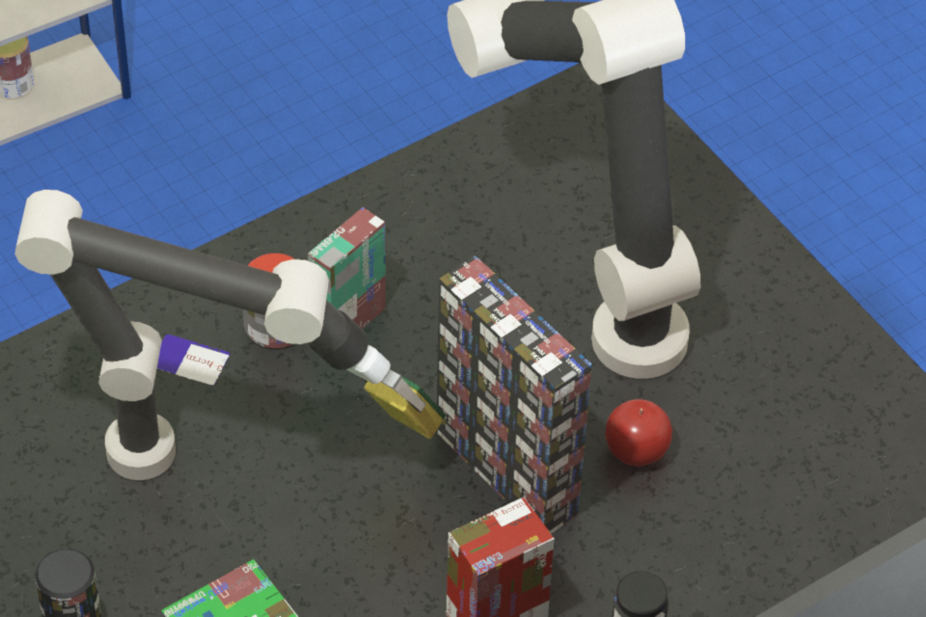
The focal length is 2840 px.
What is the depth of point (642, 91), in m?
3.236
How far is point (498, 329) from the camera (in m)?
3.161
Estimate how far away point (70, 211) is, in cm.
308.7
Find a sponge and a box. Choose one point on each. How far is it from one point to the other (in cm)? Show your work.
Sponge: pixel (405, 411), depth ≈ 323.7 cm
Box: pixel (501, 565), depth ≈ 311.8 cm
Offset across the image ≈ 19.7 cm
Depth offset = 323.7 − 311.8 = 11.9 cm
Total distance = √(offset across the image² + depth offset²) = √(19.7² + 11.9²) = 23.0 cm
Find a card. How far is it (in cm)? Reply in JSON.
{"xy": [191, 360], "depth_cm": 349.7}
